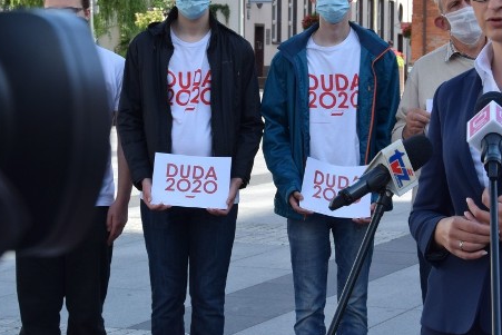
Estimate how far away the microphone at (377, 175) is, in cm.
393.4
